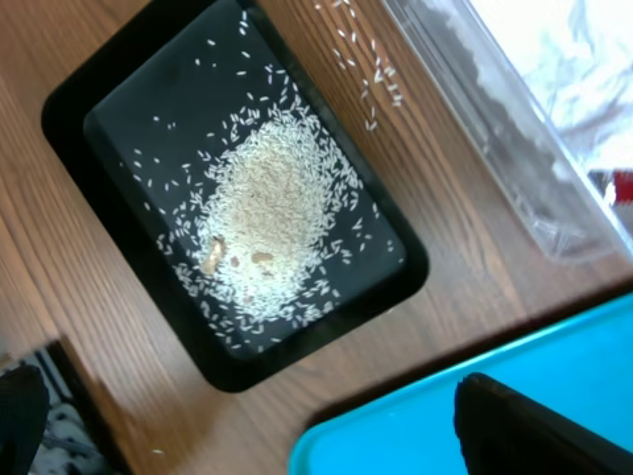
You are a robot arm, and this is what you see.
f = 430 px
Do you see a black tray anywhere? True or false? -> True
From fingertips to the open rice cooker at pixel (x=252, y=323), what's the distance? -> Not found
